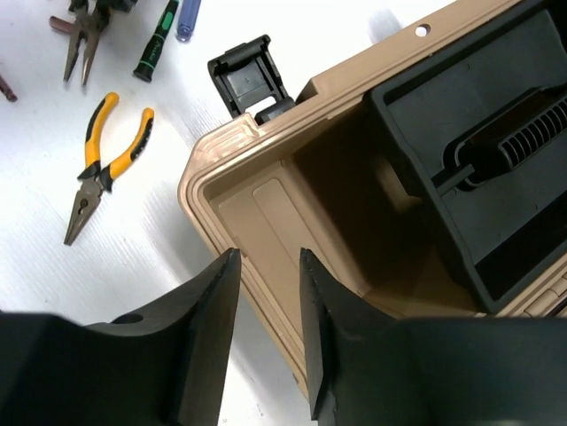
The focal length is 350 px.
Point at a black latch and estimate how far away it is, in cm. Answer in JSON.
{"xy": [244, 74], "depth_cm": 26.9}
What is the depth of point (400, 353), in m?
0.035
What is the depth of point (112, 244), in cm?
36.5
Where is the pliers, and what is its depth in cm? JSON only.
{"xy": [97, 181], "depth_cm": 35.7}
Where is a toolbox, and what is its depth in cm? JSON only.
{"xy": [414, 164], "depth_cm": 25.7}
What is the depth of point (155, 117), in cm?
37.8
